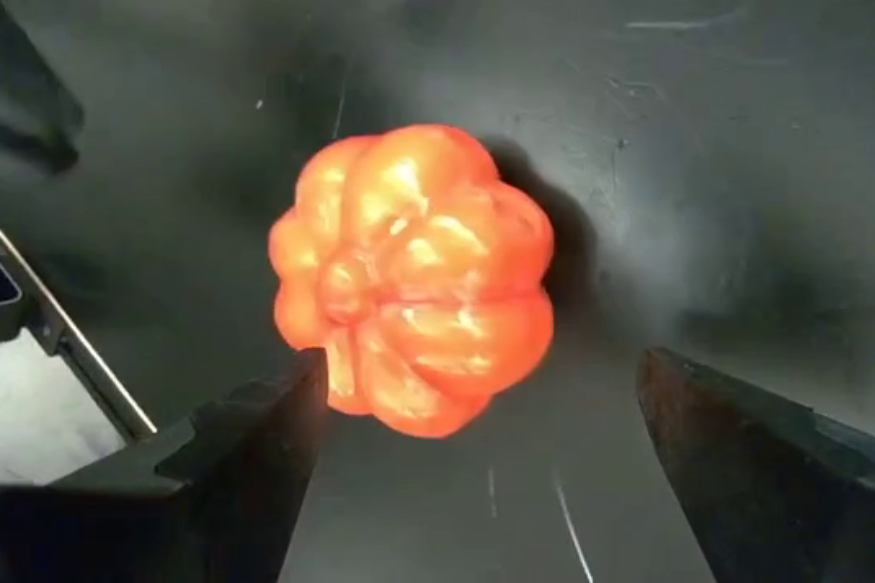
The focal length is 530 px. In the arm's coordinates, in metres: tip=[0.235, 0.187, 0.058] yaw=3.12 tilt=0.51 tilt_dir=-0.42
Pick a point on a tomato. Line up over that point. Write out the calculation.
Tomato: at (410, 242)
Going straight down, the gripper lands at: (534, 346)
Gap right in the image ≈ -0.030 m
Gap up in the image ≈ 0.025 m
Image right, in the arm's axes = (cos(yaw), sin(yaw)) = (cos(3.12), sin(3.12)) = (-1.000, 0.022)
Image up, in the arm's axes = (-sin(yaw), cos(yaw)) = (-0.022, -1.000)
Move = gap right × image right + gap up × image up = -0.030 × (-1.000, 0.022) + 0.025 × (-0.022, -1.000) = (0.029, -0.026) m
Goal = tip + move = (0.235, 0.187) + (0.029, -0.026) = (0.264, 0.161) m
Length of the move = √(0.029² + (-0.026)²) = 0.039 m
Lined up already (within 0.02 m)? 0.039 ≥ 0.02, so no
